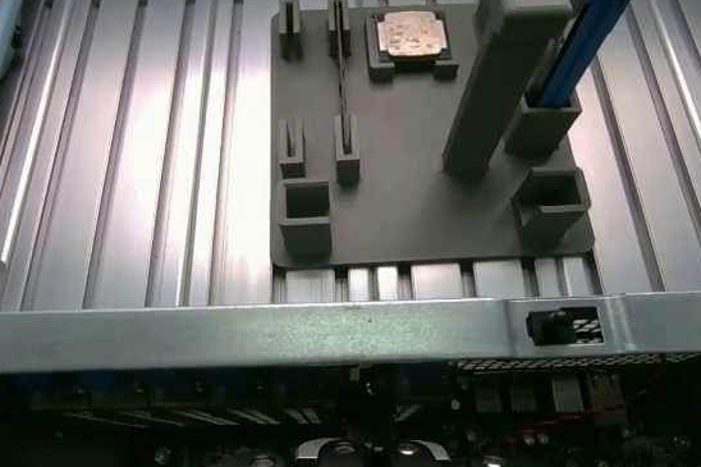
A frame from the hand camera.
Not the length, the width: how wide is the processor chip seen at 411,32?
50 mm

